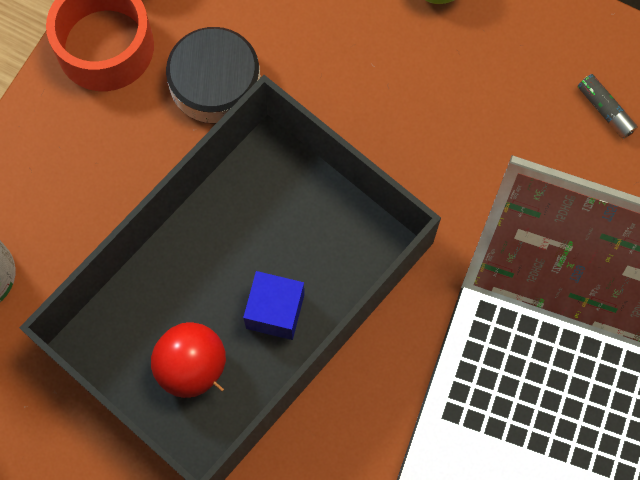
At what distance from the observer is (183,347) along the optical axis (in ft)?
3.280

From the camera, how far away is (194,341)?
1003 mm

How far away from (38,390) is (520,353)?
419 mm

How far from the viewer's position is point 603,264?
97.9cm

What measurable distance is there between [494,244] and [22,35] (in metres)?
1.150

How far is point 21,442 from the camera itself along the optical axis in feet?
3.421

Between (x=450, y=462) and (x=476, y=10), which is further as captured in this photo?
(x=476, y=10)

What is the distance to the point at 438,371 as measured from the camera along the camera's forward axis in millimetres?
1049

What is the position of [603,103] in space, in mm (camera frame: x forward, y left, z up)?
(1117, -260, 125)

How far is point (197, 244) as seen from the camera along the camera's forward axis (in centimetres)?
109.2

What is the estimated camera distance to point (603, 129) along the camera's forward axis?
112.8cm

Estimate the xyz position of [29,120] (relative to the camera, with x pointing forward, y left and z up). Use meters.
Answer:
(1.130, 0.269, 0.111)

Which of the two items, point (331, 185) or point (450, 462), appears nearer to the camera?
point (450, 462)

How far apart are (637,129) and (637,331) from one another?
0.667ft

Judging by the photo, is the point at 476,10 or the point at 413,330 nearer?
the point at 413,330

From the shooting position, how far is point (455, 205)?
110.6 cm

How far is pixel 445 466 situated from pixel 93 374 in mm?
313
